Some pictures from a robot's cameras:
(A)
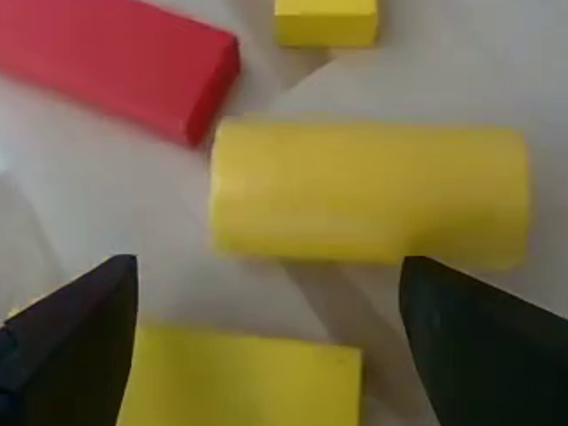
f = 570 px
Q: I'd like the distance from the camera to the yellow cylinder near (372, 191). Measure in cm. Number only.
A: 11.1
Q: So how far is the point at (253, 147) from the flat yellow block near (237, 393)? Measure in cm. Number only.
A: 4.9
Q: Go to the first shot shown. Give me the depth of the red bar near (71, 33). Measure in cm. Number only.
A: 13.6
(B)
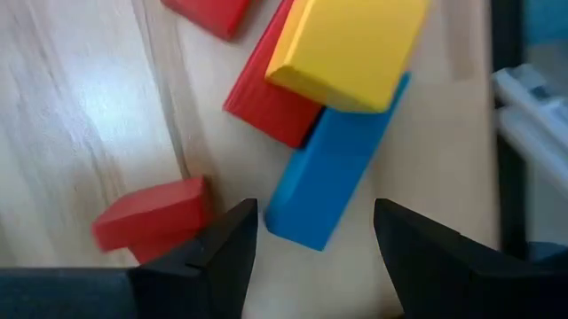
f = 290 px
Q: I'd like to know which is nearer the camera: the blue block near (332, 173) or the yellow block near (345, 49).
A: yellow block
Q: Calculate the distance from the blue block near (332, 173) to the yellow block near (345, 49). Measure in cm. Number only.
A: 4.3
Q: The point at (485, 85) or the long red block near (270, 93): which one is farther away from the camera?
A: point at (485, 85)
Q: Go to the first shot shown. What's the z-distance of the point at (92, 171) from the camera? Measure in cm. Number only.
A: 14.1
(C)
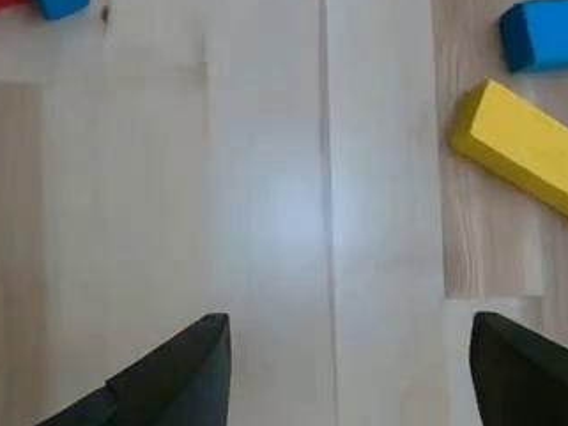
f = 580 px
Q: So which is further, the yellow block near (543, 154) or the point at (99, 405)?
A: yellow block near (543, 154)
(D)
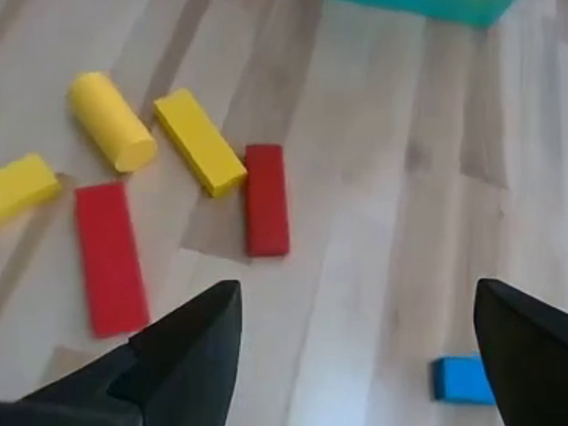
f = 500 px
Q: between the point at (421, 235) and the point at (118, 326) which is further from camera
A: point at (421, 235)
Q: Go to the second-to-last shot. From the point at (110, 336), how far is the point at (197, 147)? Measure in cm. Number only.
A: 6.7
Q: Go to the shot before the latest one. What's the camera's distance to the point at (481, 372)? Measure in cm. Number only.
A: 9.8
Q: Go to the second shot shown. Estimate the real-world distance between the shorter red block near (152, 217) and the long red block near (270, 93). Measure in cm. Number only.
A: 5.0
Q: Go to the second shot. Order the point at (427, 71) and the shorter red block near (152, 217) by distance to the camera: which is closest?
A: shorter red block near (152, 217)
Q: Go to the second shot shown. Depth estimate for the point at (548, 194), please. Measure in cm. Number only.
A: 13.1
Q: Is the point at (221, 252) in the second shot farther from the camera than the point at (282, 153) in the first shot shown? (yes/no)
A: no
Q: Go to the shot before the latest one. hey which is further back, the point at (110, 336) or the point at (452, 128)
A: point at (452, 128)
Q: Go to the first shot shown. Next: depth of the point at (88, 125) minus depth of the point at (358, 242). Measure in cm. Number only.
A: 3.4
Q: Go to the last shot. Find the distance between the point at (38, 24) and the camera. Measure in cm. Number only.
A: 35.7
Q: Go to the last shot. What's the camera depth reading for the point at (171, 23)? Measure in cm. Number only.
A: 37.9
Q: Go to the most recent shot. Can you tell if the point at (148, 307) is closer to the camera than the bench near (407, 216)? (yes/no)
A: yes
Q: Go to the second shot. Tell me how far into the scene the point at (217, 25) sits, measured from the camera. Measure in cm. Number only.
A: 8.6
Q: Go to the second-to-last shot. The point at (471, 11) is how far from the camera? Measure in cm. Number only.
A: 22.9
